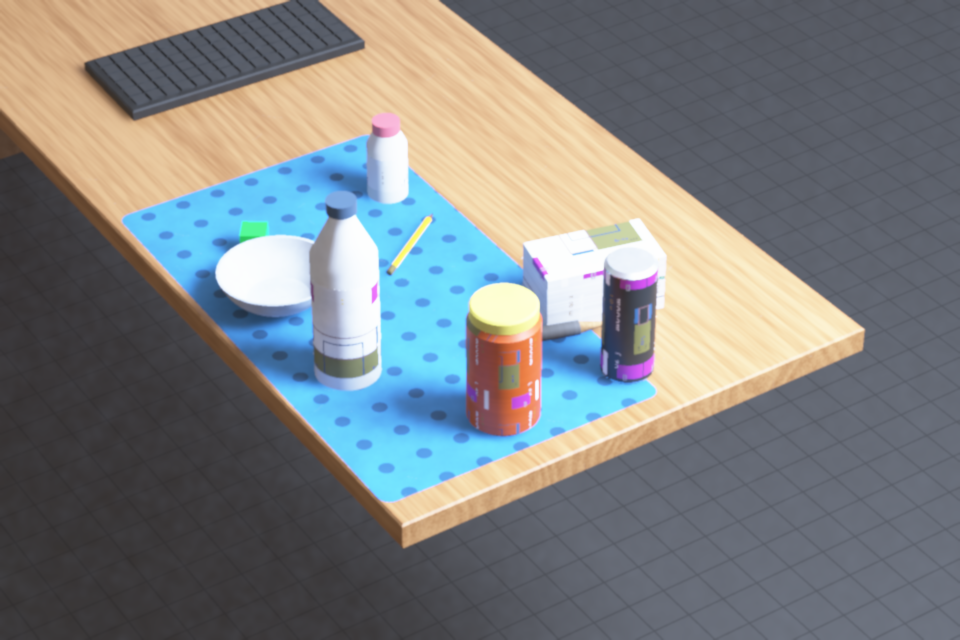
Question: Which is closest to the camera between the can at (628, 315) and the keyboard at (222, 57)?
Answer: I'd say the can.

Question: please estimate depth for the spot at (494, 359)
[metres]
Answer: Somewhere near 2.51m.

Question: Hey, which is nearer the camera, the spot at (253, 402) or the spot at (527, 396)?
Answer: The spot at (527, 396) is in front.

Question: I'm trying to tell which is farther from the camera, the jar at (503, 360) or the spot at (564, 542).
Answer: The spot at (564, 542) is the farther one.

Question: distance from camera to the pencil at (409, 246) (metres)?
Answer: 2.81m or so.

